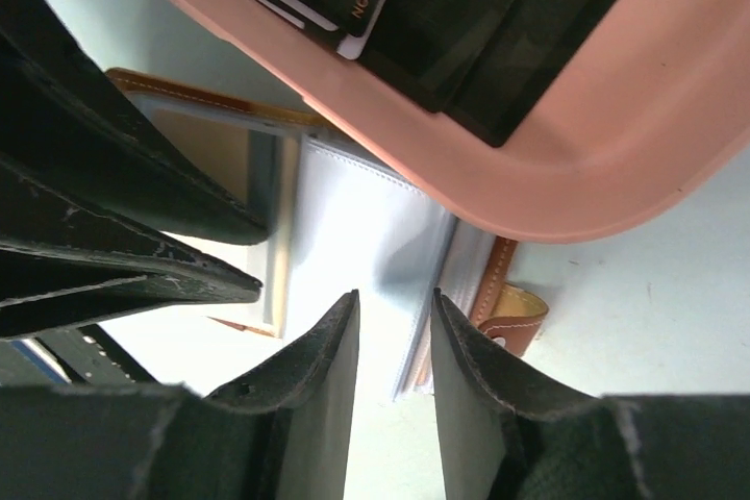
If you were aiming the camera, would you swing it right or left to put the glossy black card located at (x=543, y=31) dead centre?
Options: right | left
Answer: right
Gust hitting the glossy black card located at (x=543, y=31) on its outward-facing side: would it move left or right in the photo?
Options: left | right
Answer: left
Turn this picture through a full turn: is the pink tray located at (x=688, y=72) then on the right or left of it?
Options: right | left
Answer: right
